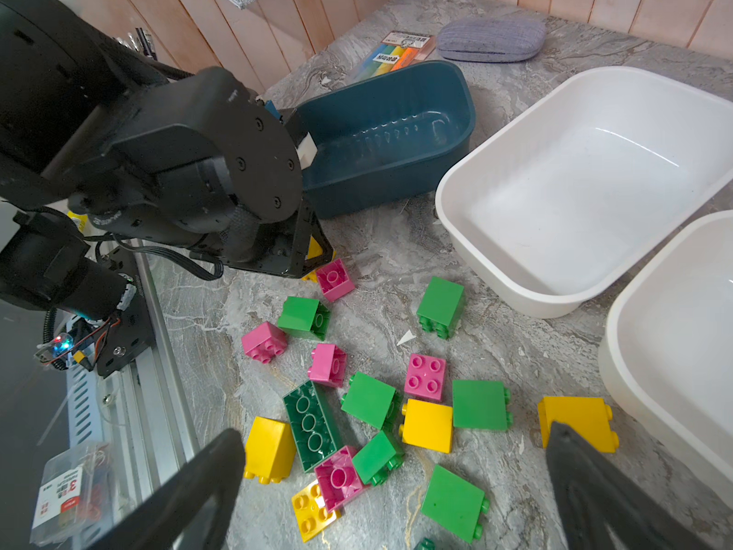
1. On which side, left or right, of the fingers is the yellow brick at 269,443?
Left.
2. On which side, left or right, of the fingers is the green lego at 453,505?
Right.
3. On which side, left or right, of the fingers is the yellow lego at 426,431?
Right.
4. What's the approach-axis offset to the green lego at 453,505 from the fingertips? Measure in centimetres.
6.3 cm.
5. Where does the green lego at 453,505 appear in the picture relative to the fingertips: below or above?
Below.
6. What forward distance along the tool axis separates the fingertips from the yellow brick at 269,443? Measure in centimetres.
10.8 cm.
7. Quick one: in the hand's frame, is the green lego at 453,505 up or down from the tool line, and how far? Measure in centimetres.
Down by 15.3 cm.
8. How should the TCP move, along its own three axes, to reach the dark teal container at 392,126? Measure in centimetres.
Right by 0.7 cm, then up by 5.8 cm, then forward by 42.4 cm.
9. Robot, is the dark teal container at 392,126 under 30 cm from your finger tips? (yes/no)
No.
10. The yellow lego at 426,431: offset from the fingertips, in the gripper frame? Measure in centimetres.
Right by 3.0 cm, then down by 13.2 cm, then forward by 10.2 cm.
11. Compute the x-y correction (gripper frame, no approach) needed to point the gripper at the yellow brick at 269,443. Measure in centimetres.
Left by 9.9 cm, then down by 15.1 cm.
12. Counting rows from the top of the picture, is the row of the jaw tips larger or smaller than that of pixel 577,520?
Smaller.
